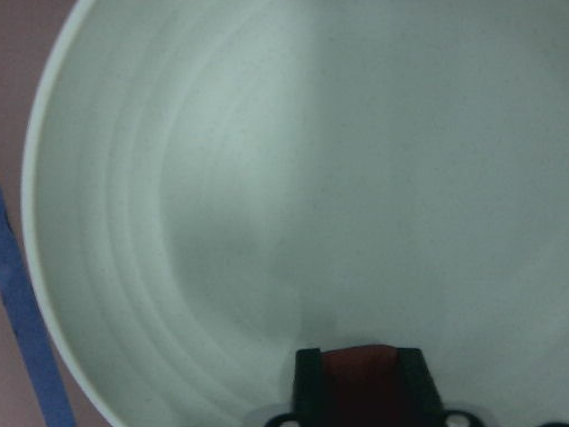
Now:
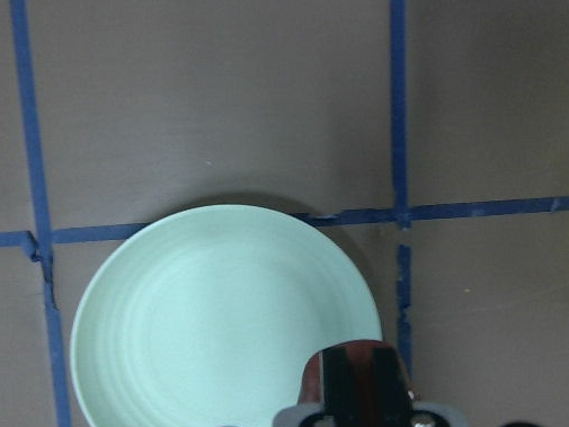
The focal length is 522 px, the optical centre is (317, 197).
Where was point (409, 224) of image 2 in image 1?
out of view
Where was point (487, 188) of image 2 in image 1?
out of view
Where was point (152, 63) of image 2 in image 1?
out of view
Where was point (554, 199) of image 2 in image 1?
out of view
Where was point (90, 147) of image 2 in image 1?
out of view
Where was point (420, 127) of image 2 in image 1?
out of view
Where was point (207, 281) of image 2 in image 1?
[334, 79]
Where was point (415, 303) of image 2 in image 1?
out of view
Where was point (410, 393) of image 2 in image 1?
on the gripper
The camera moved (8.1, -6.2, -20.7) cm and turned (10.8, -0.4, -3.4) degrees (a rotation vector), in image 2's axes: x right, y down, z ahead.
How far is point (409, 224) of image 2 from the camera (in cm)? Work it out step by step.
Match in image 1: out of view, so can't triangulate
Depth ≈ 36.0 cm
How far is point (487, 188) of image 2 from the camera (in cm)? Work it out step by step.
Match in image 1: out of view, so can't triangulate
Depth ≈ 35.8 cm
